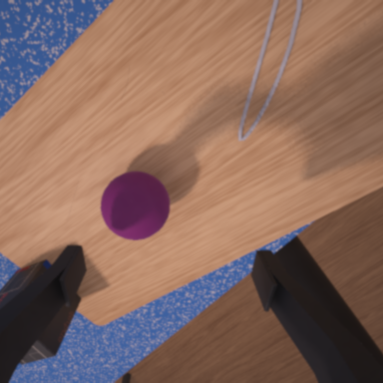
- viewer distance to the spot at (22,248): 23.9 cm.
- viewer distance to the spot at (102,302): 28.0 cm.
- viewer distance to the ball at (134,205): 16.1 cm.
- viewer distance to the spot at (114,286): 26.9 cm.
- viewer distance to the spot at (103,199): 17.1 cm.
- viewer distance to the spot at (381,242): 121.9 cm.
